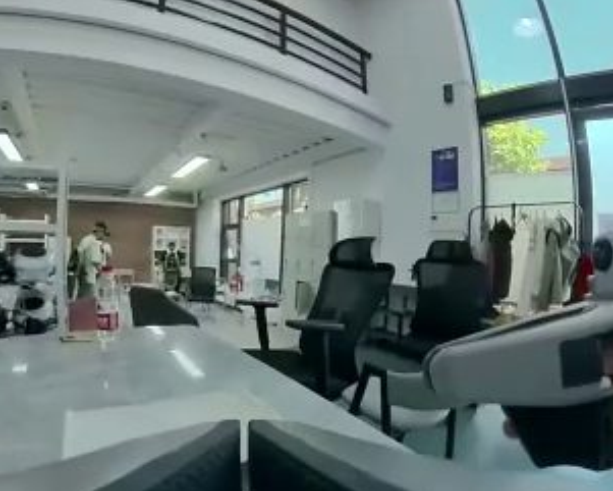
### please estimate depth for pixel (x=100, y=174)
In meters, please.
4.42 metres

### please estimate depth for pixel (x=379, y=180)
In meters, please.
3.81 metres

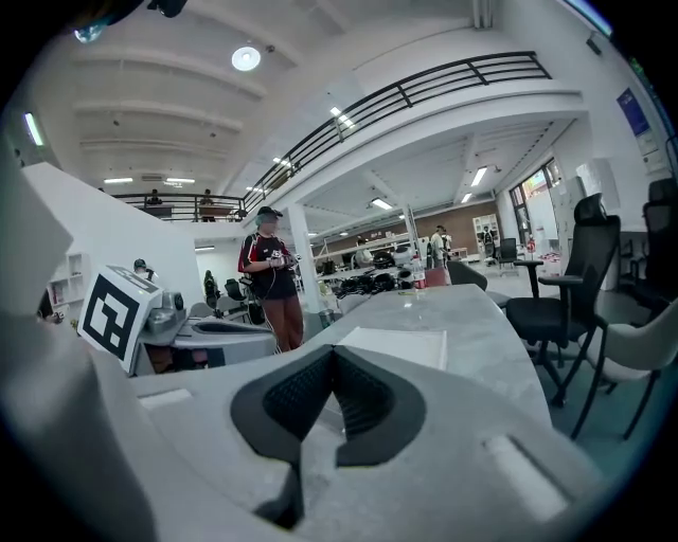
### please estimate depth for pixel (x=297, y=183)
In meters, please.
2.85 metres

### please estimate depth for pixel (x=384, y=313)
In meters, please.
0.71 metres

